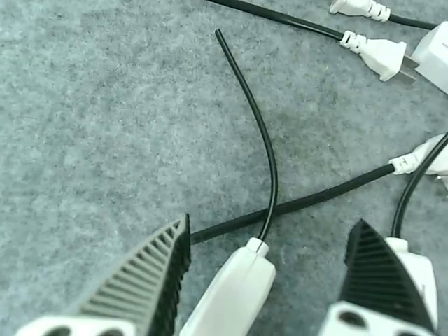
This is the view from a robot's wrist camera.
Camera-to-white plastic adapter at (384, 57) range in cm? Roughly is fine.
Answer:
20
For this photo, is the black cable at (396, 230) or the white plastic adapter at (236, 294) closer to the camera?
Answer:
white plastic adapter
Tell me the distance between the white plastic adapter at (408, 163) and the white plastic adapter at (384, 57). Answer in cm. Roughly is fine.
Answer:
7
